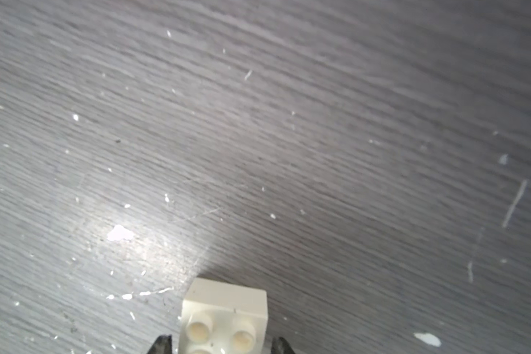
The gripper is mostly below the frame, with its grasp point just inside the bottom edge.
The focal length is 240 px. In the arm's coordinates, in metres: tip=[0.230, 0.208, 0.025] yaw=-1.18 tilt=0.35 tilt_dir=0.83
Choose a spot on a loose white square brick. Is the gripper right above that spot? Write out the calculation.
Loose white square brick: at (224, 303)
Where the gripper would land: (245, 350)
Gap right in the image: about -0.007 m
Gap up in the image: about 0.020 m
Image right, in the arm's axes = (cos(yaw), sin(yaw)) = (cos(-1.18), sin(-1.18)) = (0.381, -0.925)
Image up, in the arm's axes = (-sin(yaw), cos(yaw)) = (0.925, 0.381)
Move = gap right * image right + gap up * image up = -0.007 * (0.381, -0.925) + 0.020 * (0.925, 0.381) = (0.016, 0.014) m
New position = tip + move = (0.230, 0.208) + (0.016, 0.014) = (0.246, 0.222) m
Length of the move = sqrt(0.016^2 + 0.014^2) = 0.021 m
Lined up (within 0.02 m)? 0.021 >= 0.02, so no
